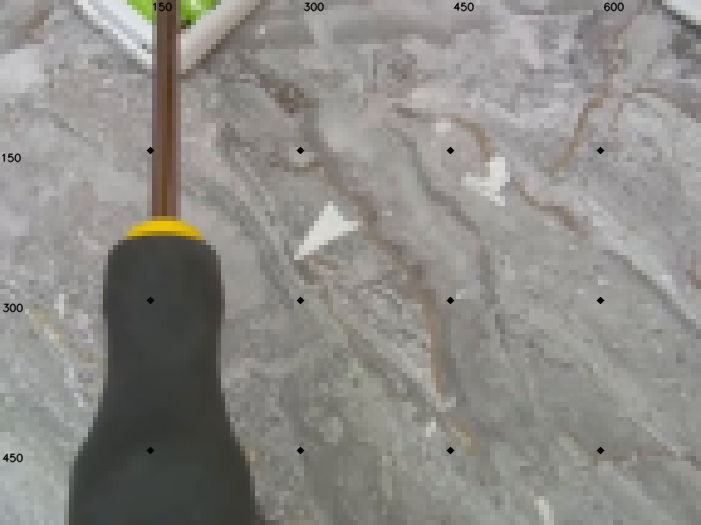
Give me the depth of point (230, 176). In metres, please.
About 0.178 metres
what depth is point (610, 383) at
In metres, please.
About 0.189 metres
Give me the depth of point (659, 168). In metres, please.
About 0.213 metres
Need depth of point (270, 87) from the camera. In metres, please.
About 0.189 metres
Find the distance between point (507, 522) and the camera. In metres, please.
About 0.171 metres
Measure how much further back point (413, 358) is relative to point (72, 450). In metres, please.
About 0.031 metres
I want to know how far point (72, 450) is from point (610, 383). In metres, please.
About 0.135 metres
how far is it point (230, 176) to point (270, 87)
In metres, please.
About 0.030 metres
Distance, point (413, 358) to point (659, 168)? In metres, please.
About 0.090 metres
